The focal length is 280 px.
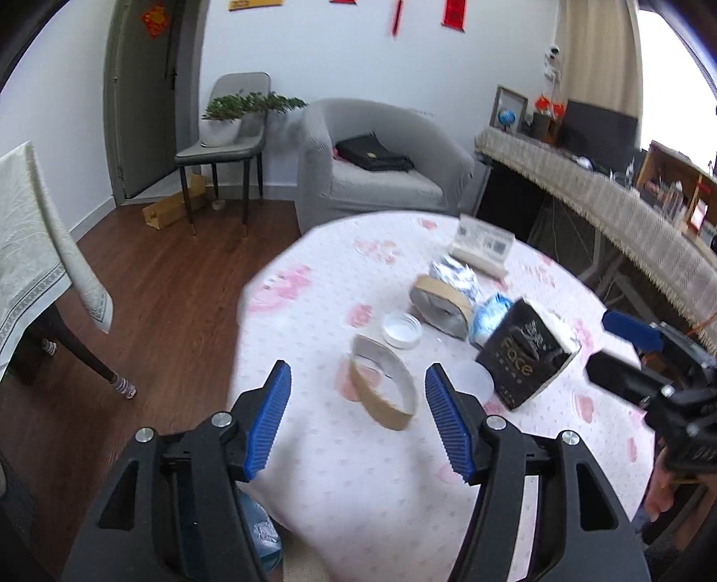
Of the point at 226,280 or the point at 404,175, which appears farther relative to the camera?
the point at 404,175

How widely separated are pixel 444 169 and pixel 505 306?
1.010 meters

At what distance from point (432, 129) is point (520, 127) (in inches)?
29.89

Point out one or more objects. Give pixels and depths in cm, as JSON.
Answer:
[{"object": "chair", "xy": [223, 143], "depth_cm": 107.3}, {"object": "potted plant", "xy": [233, 114], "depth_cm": 93.1}, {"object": "grey armchair", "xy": [378, 188], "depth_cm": 99.9}]

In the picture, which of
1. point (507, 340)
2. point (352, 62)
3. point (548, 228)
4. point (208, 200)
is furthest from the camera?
point (208, 200)

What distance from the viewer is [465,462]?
6.4cm

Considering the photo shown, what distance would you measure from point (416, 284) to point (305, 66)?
1.560 m

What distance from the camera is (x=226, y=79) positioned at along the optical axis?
1.047m

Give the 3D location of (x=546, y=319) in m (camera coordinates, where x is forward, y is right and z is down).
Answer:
(0.140, 0.117, 0.014)

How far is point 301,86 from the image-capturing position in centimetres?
117.4

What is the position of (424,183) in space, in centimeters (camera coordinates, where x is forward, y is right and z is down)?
(109.6, 29.5, -48.7)

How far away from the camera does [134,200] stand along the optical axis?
153.9cm

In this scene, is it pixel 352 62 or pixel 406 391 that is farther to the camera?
pixel 352 62

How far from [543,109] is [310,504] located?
206.8 cm

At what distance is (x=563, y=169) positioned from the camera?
796 mm

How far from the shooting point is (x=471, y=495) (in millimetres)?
123

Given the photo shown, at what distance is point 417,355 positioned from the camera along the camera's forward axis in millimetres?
205

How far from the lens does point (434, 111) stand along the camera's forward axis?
1303 mm
